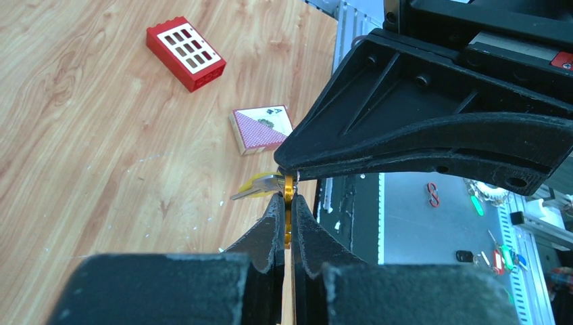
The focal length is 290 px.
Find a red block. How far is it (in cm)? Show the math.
Location: (176, 42)
Opposite edges: (167, 67), (200, 36)
Span in pixels = √((200 - 167)² + (67 - 36)²) = 45 px
Actual span ≈ 6.7 cm
Depth = focal length × actual span / span in pixels = 290 × 6.7 / 45 = 43.2 cm
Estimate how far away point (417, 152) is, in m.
0.137
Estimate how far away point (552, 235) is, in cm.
69.5
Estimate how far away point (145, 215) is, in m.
0.346
